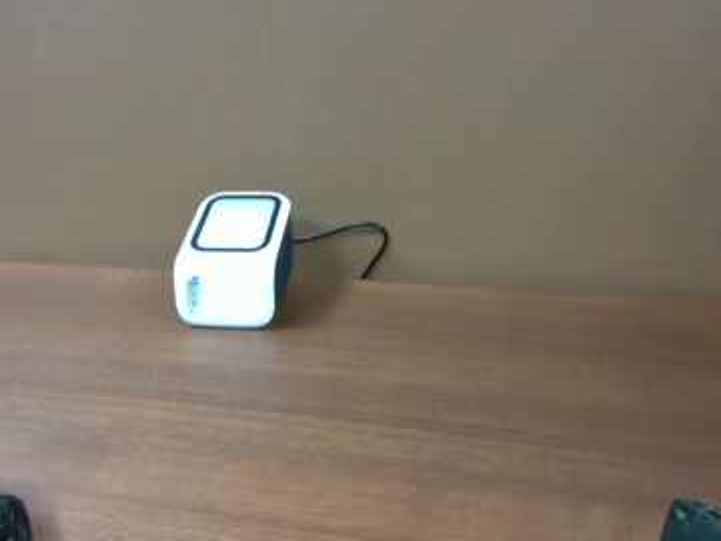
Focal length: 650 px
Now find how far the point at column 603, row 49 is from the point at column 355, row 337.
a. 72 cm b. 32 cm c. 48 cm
b
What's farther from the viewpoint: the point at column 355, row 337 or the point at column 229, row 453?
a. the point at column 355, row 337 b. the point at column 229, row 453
a
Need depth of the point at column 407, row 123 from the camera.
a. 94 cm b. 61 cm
b
